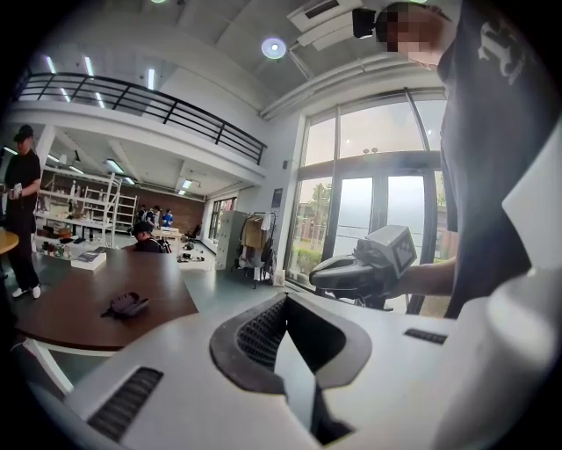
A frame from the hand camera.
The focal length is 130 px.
1. Please report the distance between the lens and the surface at x=349, y=188. Roughly is fine.
I'd estimate 2.2 meters.
2. From the camera, how far is the surface at x=273, y=114? Roughly is fine.
The depth is 3.4 meters.
3. Please compare the surface at x=376, y=178 and the surface at x=212, y=145 and say which is nearer to the camera.
I'd say the surface at x=376, y=178.
4. I'm trying to tell which is farther from the camera, the surface at x=329, y=204 or the surface at x=300, y=180.
It would be the surface at x=300, y=180.
